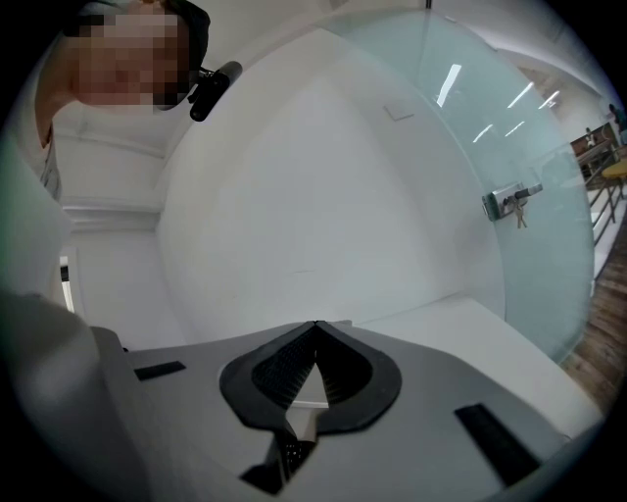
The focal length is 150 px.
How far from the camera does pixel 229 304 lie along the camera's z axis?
29.52 inches

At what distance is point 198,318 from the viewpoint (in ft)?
3.04

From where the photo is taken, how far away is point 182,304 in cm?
101.9

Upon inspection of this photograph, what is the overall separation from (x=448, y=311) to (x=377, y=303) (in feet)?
0.77

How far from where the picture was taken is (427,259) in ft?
1.36

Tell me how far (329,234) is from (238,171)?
0.57 meters

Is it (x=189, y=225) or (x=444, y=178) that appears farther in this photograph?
(x=189, y=225)

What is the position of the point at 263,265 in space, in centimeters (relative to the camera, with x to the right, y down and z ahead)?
(-23.3, 7.1, 63.5)

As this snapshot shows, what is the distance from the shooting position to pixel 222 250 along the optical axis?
0.73 metres

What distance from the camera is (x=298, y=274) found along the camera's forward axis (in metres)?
0.58

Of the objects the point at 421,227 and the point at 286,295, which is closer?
the point at 421,227

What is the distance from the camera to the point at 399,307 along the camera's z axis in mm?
453

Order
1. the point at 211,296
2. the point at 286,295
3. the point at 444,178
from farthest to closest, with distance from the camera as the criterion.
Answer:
the point at 211,296, the point at 286,295, the point at 444,178

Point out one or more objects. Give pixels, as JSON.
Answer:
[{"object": "glass door", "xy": [529, 148]}]

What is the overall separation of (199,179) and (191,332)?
132.1 cm

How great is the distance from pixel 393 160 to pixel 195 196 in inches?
44.59

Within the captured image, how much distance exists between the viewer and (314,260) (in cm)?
54.8

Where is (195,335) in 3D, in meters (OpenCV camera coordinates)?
(-1.081, 0.780, 1.005)
